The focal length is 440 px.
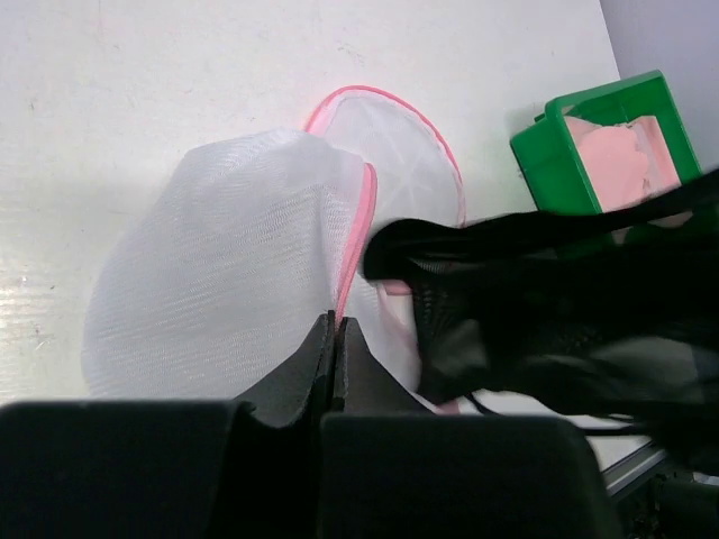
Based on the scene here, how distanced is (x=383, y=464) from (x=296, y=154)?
10.88 inches

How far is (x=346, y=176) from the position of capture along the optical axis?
311 millimetres

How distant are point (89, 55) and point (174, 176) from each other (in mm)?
76

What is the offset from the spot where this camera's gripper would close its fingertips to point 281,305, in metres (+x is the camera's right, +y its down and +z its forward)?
(-0.039, 0.002, 0.112)

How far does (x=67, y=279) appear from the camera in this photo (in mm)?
205

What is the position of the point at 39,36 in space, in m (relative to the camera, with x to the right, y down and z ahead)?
(-0.161, -0.120, 0.221)

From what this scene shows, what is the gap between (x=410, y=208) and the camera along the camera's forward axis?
35.1 cm

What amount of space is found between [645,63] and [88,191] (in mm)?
842

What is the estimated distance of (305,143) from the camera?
11.64 inches

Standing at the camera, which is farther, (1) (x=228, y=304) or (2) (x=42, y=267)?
(1) (x=228, y=304)

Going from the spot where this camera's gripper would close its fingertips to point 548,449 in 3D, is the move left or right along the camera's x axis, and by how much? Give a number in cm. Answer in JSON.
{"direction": "right", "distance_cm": 2.0}

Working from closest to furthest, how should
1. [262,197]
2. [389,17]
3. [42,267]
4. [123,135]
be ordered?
1. [42,267]
2. [123,135]
3. [262,197]
4. [389,17]

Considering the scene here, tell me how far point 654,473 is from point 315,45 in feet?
1.771

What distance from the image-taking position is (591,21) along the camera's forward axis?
0.681 m

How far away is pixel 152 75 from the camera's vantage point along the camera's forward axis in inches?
9.85

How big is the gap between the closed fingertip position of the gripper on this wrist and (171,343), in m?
0.119

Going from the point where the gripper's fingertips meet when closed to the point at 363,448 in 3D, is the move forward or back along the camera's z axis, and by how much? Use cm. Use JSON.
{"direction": "back", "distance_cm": 11.8}

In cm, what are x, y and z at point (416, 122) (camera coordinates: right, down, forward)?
(5.0, -12.9, 37.8)

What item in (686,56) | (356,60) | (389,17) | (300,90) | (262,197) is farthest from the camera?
(686,56)

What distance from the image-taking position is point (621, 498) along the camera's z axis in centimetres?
42.6

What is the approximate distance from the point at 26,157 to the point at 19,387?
0.349 ft

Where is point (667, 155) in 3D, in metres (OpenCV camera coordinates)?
(0.456, -0.172, 0.640)

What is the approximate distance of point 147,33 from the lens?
254mm

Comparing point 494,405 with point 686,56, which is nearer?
point 494,405

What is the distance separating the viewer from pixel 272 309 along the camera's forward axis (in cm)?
25.8

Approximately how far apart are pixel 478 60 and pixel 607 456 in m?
0.432
